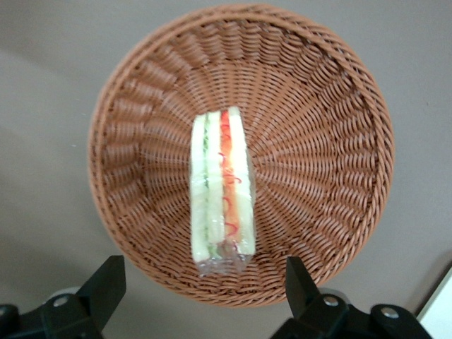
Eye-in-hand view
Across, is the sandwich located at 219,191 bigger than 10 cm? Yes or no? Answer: no
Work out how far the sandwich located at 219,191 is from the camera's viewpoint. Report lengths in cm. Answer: Roughly 21.8 cm.
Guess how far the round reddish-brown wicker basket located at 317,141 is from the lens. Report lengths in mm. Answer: Close to 292 mm.
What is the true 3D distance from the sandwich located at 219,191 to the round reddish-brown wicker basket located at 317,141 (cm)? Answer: My estimate is 13.4 cm.
